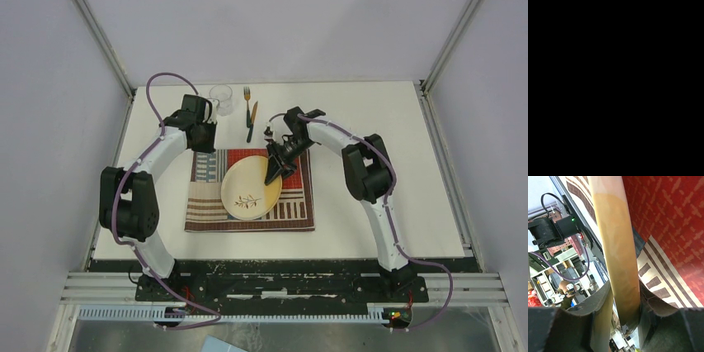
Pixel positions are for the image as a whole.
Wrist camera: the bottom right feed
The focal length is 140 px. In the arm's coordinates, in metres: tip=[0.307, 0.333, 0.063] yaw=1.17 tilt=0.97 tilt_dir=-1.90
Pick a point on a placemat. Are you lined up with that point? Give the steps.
Placemat: at (691, 231)
Spot straight below the gripper: (660, 258)
Error right in the picture ≈ 0.020 m
Error up in the picture ≈ 0.057 m
Picture right, in the arm's axes = (cos(yaw), sin(yaw)) = (cos(1.17), sin(1.17)) = (0.390, 0.921)
Picture up, in the arm's axes = (-sin(yaw), cos(yaw)) = (-0.921, 0.390)
Move = error right · picture right + error up · picture up = 0.020 · (0.390, 0.921) + 0.057 · (-0.921, 0.390) = (-0.045, 0.041) m
New position = tip + move = (0.307, 0.333) + (-0.045, 0.041) = (0.262, 0.374) m
Length of the move = √((-0.045)² + 0.041²) = 0.061 m
Lined up (within 0.02 m)? 0.061 ≥ 0.02, so no
